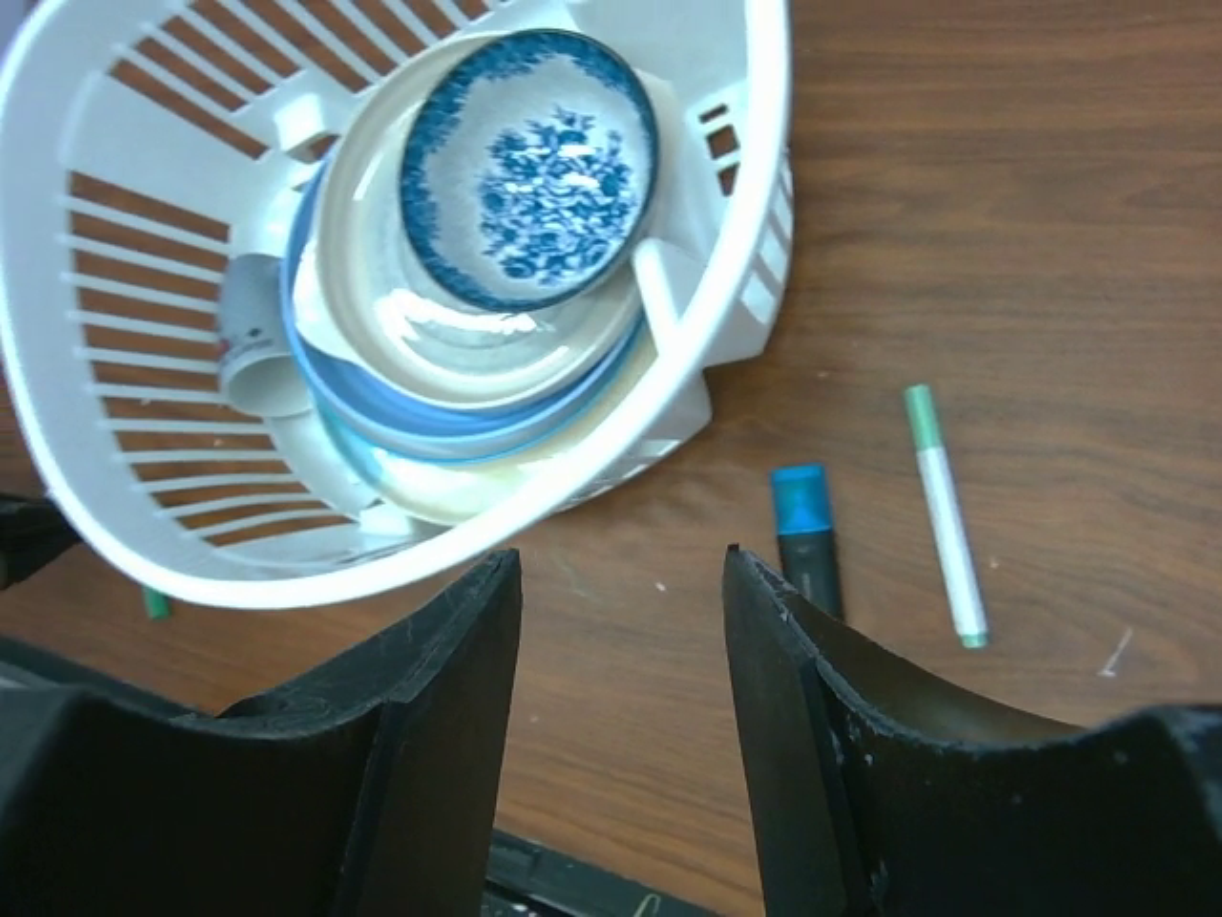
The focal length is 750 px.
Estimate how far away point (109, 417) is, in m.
0.398
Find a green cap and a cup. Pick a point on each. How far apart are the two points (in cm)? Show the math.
Green cap: pixel (923, 415), depth ≈ 35.1 cm
Cup: pixel (260, 383), depth ≈ 44.9 cm
Gap in the image plane ≈ 36.0 cm
Depth gap = 44.9 - 35.1 = 9.8 cm
Straight-line distance = √(gap in the image plane² + depth gap²) = √(36.0² + 9.8²) = 37.3 cm
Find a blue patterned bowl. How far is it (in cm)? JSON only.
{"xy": [527, 180], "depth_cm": 35.8}
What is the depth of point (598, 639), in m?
0.420
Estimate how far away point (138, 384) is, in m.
0.426
